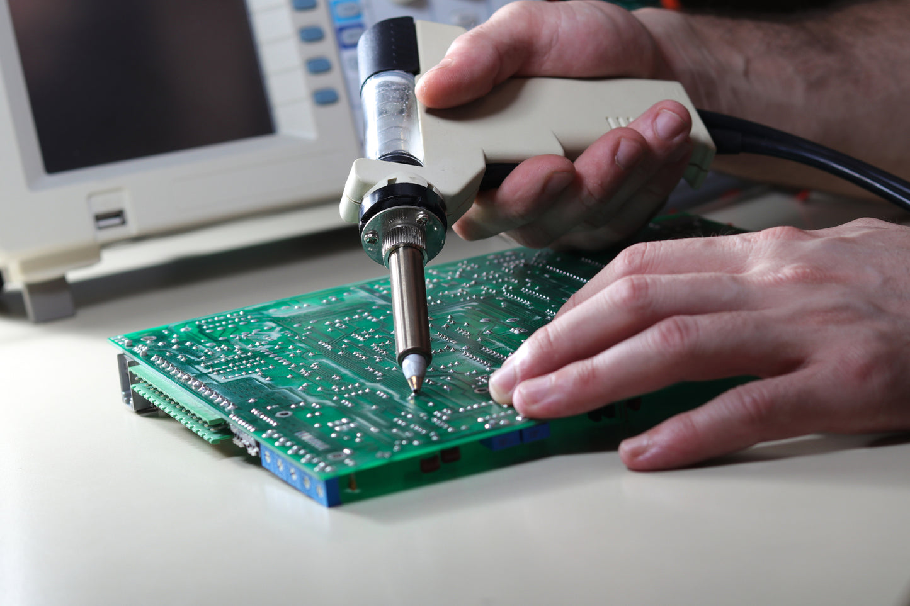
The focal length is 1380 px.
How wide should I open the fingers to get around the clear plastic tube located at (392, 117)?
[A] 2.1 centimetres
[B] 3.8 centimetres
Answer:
[A] 2.1 centimetres
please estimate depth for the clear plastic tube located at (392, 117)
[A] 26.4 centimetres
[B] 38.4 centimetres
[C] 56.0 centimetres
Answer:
[C] 56.0 centimetres
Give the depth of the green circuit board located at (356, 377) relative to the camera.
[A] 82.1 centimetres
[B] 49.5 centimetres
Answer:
[B] 49.5 centimetres
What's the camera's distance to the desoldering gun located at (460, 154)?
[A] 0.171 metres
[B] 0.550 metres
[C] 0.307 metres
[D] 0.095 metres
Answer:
[B] 0.550 metres
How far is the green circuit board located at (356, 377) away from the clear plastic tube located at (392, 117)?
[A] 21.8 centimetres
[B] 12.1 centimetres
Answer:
[B] 12.1 centimetres
